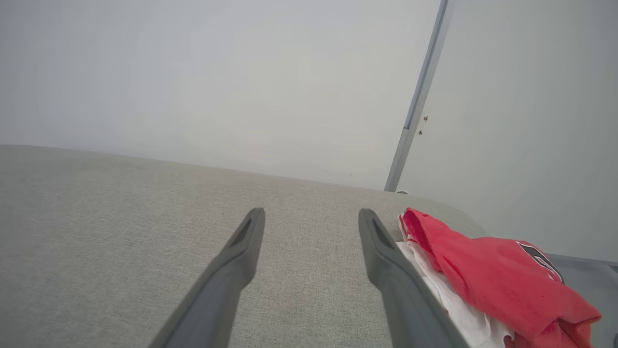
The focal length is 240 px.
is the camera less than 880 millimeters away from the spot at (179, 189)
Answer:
Yep
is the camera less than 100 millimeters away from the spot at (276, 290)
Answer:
Nope
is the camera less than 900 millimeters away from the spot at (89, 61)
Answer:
Yep
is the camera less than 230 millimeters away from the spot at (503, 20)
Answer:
Nope
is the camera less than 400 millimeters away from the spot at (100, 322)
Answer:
Yep
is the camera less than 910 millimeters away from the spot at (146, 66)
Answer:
Yep
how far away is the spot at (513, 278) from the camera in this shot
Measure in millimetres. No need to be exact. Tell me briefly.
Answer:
Measured from the camera, the spot at (513, 278) is 212 millimeters away.
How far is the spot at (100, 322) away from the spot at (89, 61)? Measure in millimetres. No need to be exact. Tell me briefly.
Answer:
distance from the spot at (100, 322) to the spot at (89, 61) is roughly 620 millimeters
